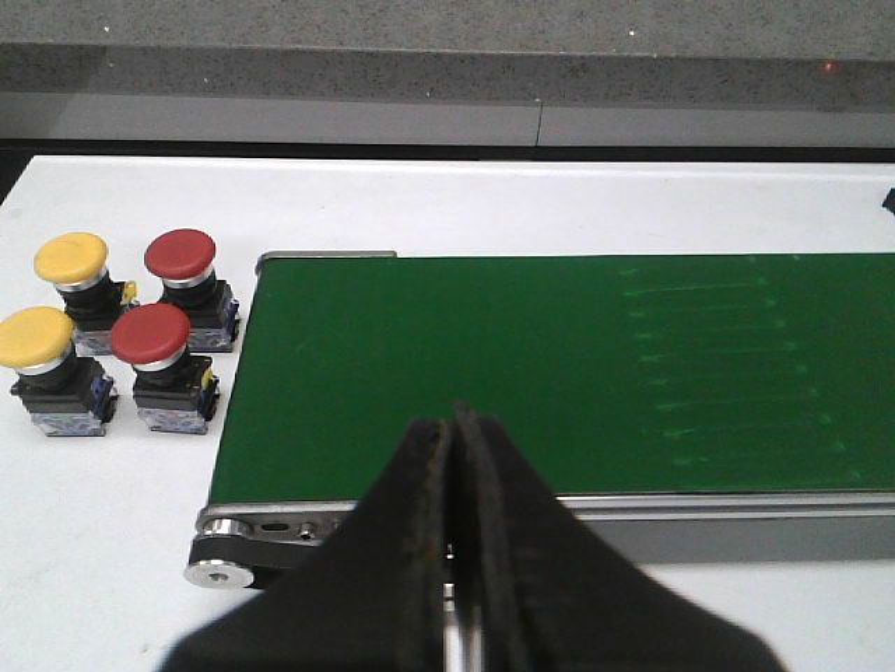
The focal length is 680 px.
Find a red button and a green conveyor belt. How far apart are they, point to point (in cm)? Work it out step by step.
Red button: at (182, 252), depth ≈ 38.2 cm
Green conveyor belt: at (638, 374), depth ≈ 33.9 cm
Gap in the image plane ≈ 24.9 cm
Depth gap = 38.2 − 33.9 = 4.3 cm
Distance = √(gap in the image plane² + depth gap²) = √(24.9² + 4.3²) = 25.3 cm
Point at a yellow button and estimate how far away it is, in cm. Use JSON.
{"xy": [35, 335], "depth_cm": 34.0}
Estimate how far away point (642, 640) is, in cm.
5.6
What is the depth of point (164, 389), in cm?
36.2
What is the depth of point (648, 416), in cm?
32.3
